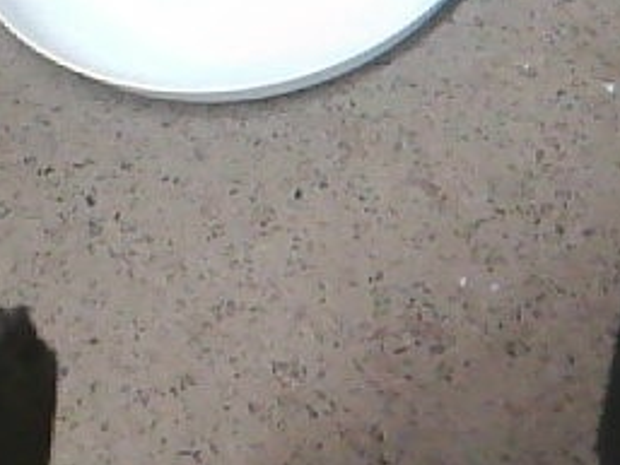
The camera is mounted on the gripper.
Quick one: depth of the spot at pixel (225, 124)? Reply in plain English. The z-distance from the camera to the spot at pixel (225, 124) is 35.4 centimetres.
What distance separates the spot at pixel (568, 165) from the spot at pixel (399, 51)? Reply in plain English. In the real scene, the spot at pixel (568, 165) and the spot at pixel (399, 51) are separated by 6.3 centimetres, point to point.
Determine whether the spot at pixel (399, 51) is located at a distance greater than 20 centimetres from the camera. Yes
